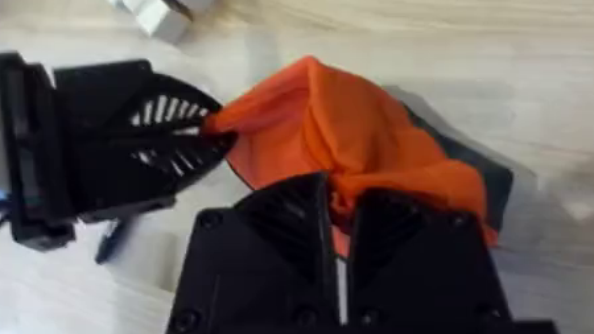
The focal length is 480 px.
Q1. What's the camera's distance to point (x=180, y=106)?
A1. 0.294 meters.

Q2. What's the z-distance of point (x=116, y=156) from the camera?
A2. 0.270 meters.

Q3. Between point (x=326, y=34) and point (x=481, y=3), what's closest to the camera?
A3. Point (x=481, y=3).

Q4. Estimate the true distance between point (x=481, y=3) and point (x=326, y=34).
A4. 0.116 meters.

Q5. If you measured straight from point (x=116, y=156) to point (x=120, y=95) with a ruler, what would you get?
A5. 0.035 meters.

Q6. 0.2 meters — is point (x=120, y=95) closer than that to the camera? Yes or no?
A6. No.

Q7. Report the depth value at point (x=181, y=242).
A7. 0.413 meters.

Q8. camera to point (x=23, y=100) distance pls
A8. 0.250 meters.

